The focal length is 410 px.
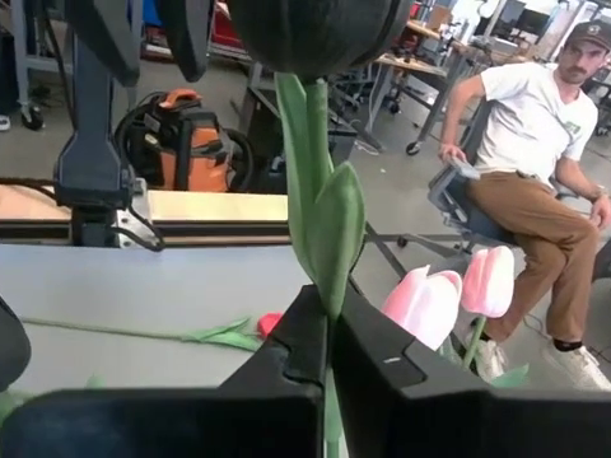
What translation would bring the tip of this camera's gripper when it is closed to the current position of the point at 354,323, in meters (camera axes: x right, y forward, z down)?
(0.003, -0.027, 0.000)

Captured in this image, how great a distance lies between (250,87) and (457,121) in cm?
118.1

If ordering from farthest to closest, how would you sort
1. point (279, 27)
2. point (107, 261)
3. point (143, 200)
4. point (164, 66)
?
point (164, 66), point (143, 200), point (107, 261), point (279, 27)

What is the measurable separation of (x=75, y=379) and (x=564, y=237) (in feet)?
5.678

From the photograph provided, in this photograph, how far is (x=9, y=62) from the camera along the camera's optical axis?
2205 millimetres

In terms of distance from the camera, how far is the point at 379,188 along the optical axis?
3023 mm

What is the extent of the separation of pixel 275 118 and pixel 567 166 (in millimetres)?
1438

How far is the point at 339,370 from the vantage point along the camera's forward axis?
0.088 meters

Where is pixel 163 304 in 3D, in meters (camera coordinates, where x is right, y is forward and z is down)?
(-0.186, 0.528, 0.099)

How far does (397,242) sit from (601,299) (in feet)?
4.258

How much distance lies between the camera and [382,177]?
10.429ft

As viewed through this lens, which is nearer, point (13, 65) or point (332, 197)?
point (332, 197)

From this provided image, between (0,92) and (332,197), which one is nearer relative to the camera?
(332,197)

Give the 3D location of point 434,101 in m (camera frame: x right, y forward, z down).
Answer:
(1.111, 3.590, -1.104)

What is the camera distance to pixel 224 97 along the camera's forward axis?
3.350 metres

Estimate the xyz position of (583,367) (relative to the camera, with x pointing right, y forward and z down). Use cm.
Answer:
(109.2, 164.3, 54.3)

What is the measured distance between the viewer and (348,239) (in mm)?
95

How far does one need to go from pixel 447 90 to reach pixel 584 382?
2.505m

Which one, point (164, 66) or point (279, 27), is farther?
point (164, 66)

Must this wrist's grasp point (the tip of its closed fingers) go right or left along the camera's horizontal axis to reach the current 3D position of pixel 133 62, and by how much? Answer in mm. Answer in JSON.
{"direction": "left", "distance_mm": 65}

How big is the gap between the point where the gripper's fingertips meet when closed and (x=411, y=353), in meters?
0.041

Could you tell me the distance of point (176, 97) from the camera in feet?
5.647

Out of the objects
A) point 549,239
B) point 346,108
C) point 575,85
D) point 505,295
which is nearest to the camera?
point 505,295

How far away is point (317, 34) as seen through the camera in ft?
0.256

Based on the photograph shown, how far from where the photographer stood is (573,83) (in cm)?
186.8

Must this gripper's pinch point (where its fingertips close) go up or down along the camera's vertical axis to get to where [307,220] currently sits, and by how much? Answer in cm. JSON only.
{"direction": "up", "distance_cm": 2.1}

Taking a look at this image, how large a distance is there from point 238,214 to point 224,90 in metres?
3.042
